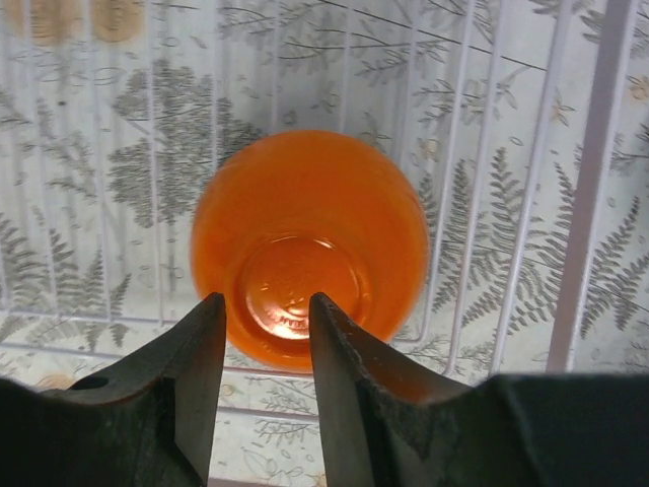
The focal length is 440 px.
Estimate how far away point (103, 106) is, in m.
0.24
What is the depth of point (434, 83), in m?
0.22
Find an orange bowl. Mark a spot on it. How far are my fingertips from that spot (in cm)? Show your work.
Where the fingertips would meet: at (266, 302), depth ~ 14.9 cm
Orange bowl: at (310, 222), depth ~ 15.9 cm
Forward = object depth - fingertip depth = 15.9 - 14.9 = 1.0 cm
Right of the fingertips ~ 1.6 cm
Down from the fingertips ~ -2.8 cm
Straight-line distance = sqrt(forward**2 + right**2 + down**2) = sqrt(1.0**2 + 1.6**2 + (-2.8)**2) = 3.4 cm
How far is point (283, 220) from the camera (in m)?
0.16
